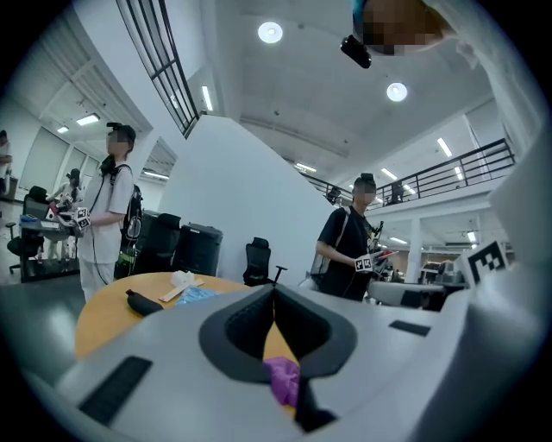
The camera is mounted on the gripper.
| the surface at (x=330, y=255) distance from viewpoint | 80 centimetres. |
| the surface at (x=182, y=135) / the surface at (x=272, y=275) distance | 347 centimetres. |
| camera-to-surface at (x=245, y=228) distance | 238 centimetres. |
